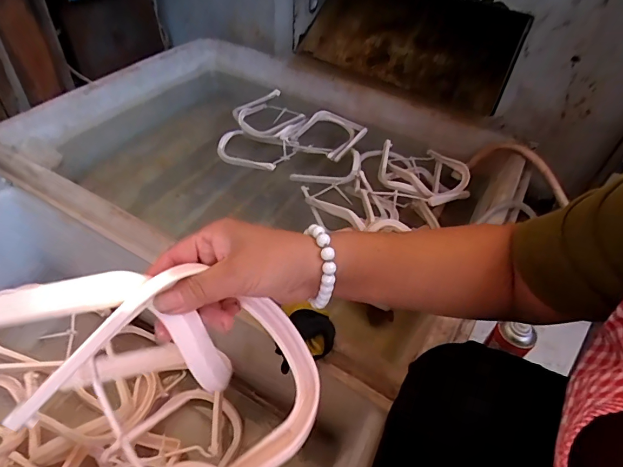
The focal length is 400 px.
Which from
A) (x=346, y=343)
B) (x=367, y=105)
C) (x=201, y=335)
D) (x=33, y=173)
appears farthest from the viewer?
(x=367, y=105)

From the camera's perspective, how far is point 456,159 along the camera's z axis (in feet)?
3.81

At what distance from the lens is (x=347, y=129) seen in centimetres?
126.2

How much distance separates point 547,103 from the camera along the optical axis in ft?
3.51

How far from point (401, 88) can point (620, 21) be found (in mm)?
544

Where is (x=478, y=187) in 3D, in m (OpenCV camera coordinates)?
(0.451, -0.125, 1.087)

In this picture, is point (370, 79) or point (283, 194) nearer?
point (283, 194)

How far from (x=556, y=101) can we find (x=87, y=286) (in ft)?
3.86

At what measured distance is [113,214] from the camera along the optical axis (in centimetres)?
77.1

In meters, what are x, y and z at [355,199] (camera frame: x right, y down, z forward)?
(0.112, -0.087, 1.022)

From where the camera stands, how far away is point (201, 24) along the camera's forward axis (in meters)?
1.57

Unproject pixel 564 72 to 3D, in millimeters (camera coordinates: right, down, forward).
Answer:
(641, -409, 1018)

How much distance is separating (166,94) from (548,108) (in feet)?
3.72

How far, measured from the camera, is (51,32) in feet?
3.66

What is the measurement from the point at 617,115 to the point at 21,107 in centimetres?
160.9

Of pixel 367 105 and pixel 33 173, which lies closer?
pixel 33 173

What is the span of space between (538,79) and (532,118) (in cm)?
10.1

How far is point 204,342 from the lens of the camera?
30.2cm

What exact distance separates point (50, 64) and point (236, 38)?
67.3 cm

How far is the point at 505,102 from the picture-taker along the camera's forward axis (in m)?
1.15

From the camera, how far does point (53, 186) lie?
0.81 meters

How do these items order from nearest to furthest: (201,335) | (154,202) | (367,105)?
(201,335), (154,202), (367,105)
